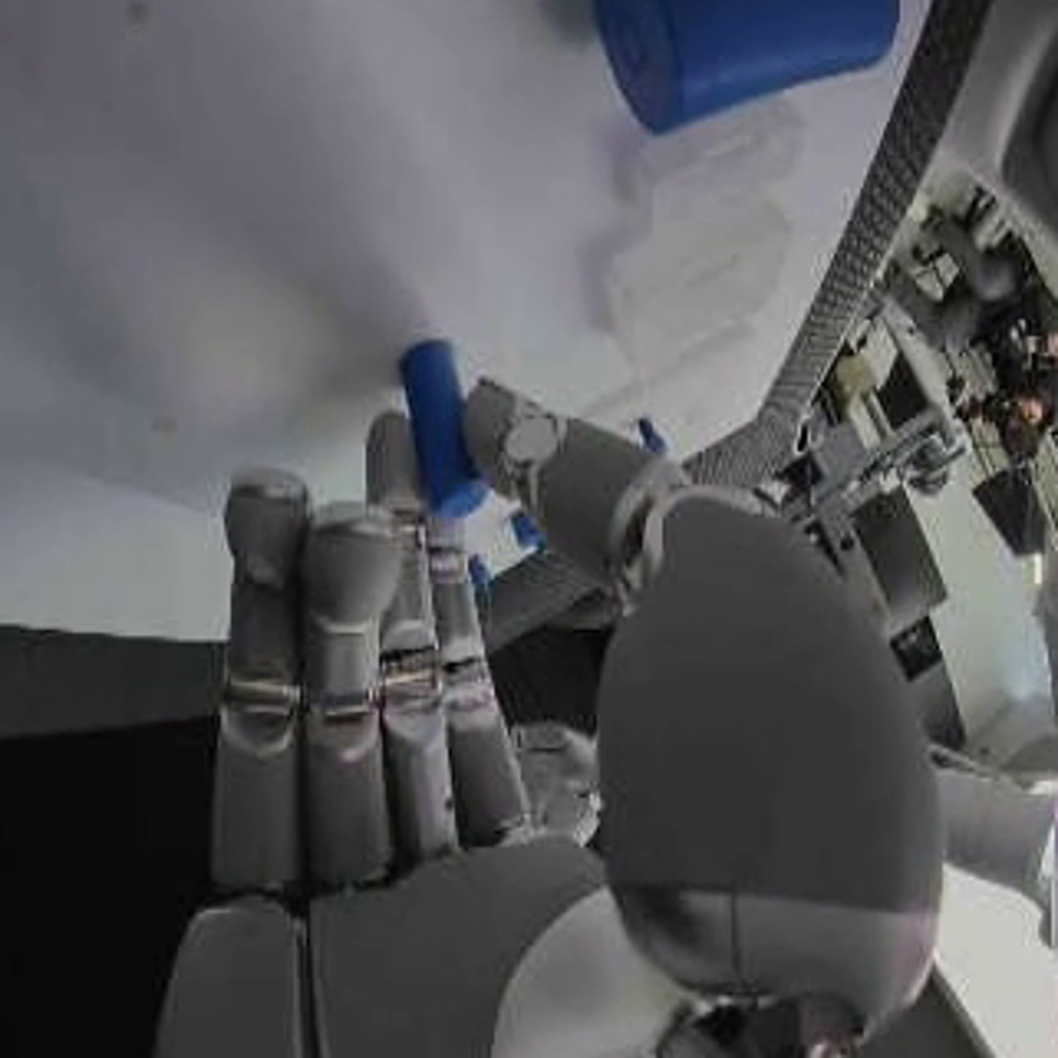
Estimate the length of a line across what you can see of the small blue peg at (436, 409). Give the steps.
Real size ≈ 4.1 cm
Edges: (421, 345), (461, 515)
Size in pixels = √((461 − 421)² + (515 − 345)²) = 175 px
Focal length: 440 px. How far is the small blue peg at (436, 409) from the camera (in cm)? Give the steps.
Depth = focal length × real size / size in pixels = 440 × 4.1 / 175 = 10.3 cm
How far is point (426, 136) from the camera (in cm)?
7.2
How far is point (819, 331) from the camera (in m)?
0.249
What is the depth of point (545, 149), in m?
0.085
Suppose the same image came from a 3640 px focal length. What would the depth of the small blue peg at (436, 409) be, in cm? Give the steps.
Depth = focal length × real size / size in pixels = 3640 × 4.1 / 175 = 85.3 cm
